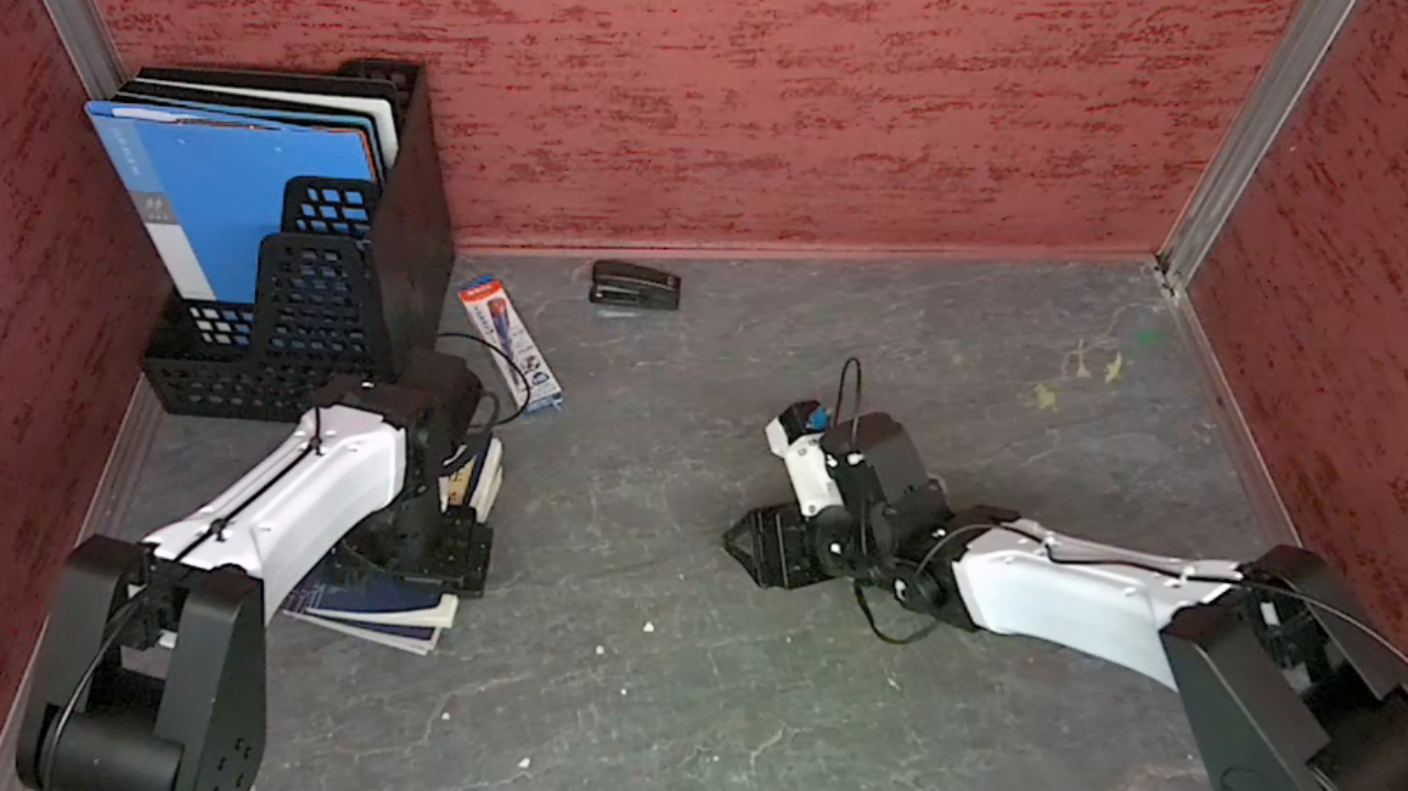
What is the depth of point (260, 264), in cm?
90.2
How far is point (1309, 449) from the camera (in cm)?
104.0
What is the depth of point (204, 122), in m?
0.891
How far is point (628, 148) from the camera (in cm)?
114.3
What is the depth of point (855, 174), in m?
1.167
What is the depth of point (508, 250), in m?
1.268
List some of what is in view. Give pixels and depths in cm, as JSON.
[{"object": "dark folders in organizer", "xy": [232, 92], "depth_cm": 92.6}, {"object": "blue folder in organizer", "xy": [210, 189], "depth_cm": 94.0}, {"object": "black mesh file organizer", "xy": [360, 271], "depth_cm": 88.2}]
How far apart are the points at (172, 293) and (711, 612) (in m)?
0.634
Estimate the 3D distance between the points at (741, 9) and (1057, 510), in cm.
58.4
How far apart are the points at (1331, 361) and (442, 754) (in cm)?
91.7
